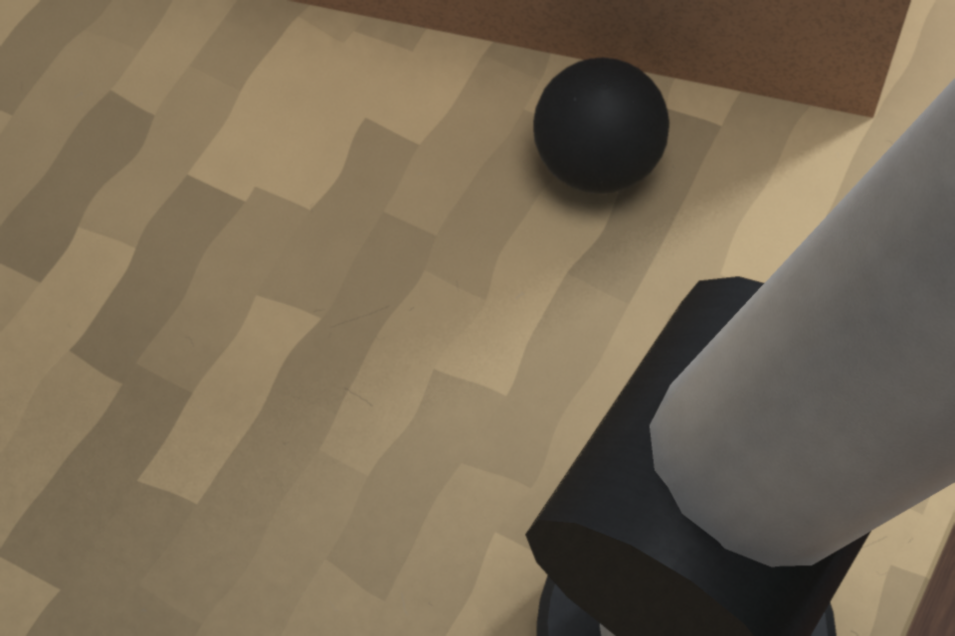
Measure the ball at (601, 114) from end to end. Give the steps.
True size ≈ 5.6 cm
Edges: (601, 58), (601, 194)
Size in pixels = 194 − 58 = 136 px
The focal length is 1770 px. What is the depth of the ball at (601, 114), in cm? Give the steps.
Depth = focal length × true size ÷ size in pixels = 1770 × 5.6 ÷ 136 = 72.9 cm
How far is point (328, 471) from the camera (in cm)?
71.1
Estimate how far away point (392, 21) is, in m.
0.812
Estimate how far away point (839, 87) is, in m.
0.770
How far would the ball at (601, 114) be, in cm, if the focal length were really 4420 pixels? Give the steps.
Depth = focal length × true size ÷ size in pixels = 4420 × 5.6 ÷ 136 = 182.0 cm
